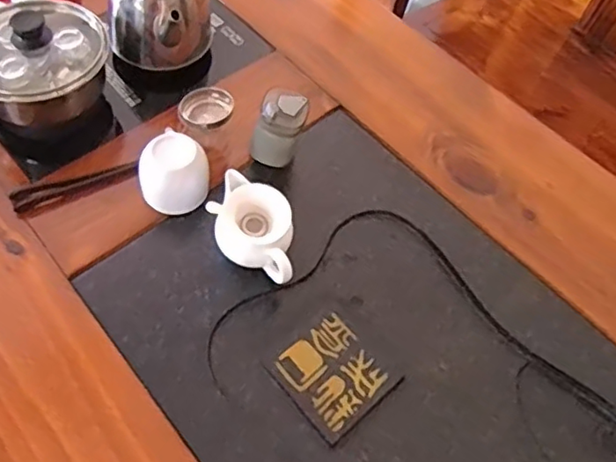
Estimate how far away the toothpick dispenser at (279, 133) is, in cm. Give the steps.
Edges: (290, 90), (267, 166)
Real size ≈ 9.1 cm
Apparent size = √((290 - 267)² + (166 - 90)²) = 79 px
Focal length ≈ 600 px
Depth = focal length · real size / apparent size = 600 · 9.1 / 79 = 69.1 cm
